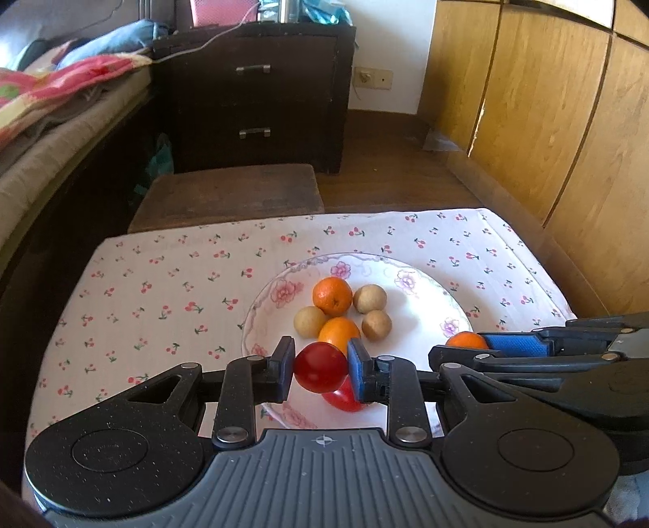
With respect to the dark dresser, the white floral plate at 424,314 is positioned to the right in the frame.
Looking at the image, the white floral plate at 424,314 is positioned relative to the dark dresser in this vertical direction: down.
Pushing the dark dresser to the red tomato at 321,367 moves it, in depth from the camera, closer
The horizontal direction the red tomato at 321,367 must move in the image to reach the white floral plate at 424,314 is right.
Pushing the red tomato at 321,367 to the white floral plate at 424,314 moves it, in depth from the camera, farther
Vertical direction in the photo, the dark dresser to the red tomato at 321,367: down.
